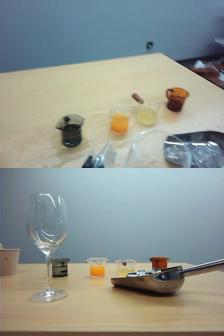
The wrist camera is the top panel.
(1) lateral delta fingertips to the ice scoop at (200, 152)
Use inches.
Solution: 8.3 to the right
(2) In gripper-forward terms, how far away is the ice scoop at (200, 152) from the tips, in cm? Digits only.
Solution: 22.4
